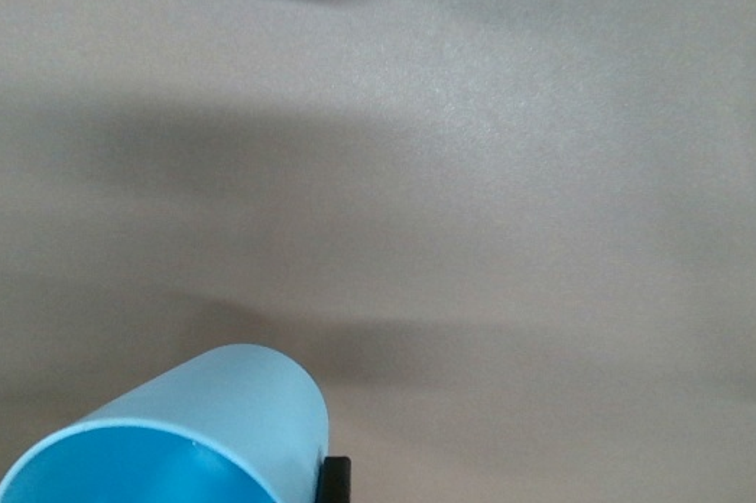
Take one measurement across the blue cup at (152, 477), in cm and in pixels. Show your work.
True size ≈ 7.3 cm
Edge pixels: (7, 472), (315, 484)
Apparent size = √((315 - 7)² + (484 - 472)²) = 308 px
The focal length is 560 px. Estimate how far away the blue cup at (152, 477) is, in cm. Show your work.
Distance = focal length × true size / apparent size = 560 × 7.3 / 308 = 13.3 cm
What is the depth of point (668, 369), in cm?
26.0
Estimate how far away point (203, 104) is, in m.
0.23
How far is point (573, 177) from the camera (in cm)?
23.5
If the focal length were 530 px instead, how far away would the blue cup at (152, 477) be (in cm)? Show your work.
Distance = focal length × true size / apparent size = 530 × 7.3 / 308 = 12.6 cm
